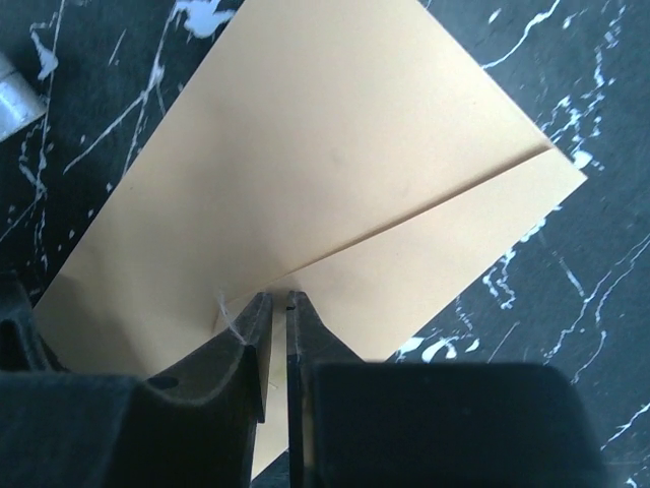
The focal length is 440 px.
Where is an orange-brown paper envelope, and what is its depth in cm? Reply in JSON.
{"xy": [346, 172], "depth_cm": 13.3}
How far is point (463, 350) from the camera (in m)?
0.16
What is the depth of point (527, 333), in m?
0.16
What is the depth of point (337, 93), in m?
0.12
